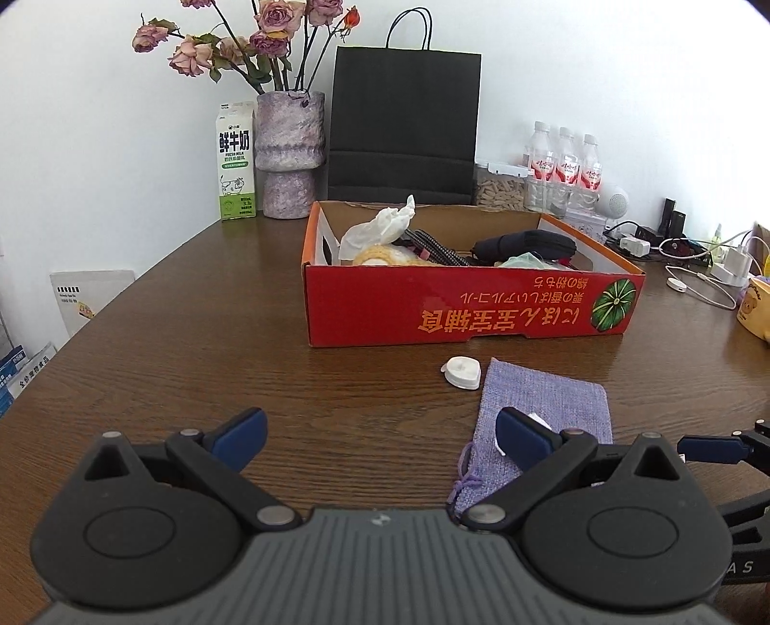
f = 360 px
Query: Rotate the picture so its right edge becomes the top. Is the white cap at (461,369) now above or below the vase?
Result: above
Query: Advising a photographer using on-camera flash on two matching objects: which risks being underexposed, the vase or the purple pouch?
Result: the vase
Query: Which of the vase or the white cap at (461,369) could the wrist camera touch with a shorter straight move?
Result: the white cap
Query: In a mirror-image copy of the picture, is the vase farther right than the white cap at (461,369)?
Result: yes
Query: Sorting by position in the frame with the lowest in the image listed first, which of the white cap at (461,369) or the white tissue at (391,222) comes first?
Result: the white cap
